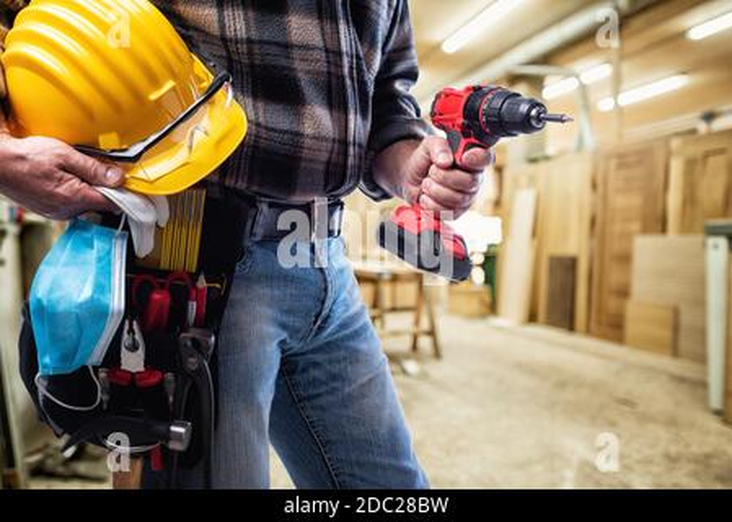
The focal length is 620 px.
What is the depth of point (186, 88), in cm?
67.6
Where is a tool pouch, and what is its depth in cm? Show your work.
Location: (167, 366)
Endpoints: (98, 444), (238, 212)
Size in the image = √((238 − 98)² + (444 − 212)²) = 271 px
Real size ≈ 29.9 cm
Distance from the camera = focal length × real size / size in the image = 620 × 29.9 / 271 = 68.4 cm
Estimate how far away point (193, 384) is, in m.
0.69
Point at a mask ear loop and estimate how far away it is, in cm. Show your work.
Location: (66, 405)
Endpoints: (38, 392), (100, 395)
Size in the image = √((100 − 38)² + (395 − 392)²) = 62 px
Real size ≈ 6.6 cm
Distance from the camera = focal length × real size / size in the image = 620 × 6.6 / 62 = 66.0 cm
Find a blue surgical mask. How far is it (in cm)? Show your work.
Location: (79, 297)
Endpoints: (57, 374), (98, 225)
Size in the image = √((98 − 57)² + (374 − 225)²) = 155 px
Real size ≈ 15.4 cm
Distance from the camera = focal length × real size / size in the image = 620 × 15.4 / 155 = 61.6 cm
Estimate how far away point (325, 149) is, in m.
0.74
